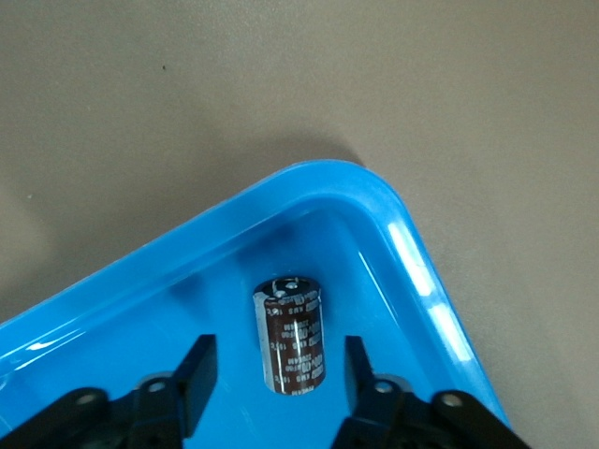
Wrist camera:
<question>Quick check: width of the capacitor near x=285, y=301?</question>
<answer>1.1 inches</answer>
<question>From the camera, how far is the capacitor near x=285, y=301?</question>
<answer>5.9 inches</answer>
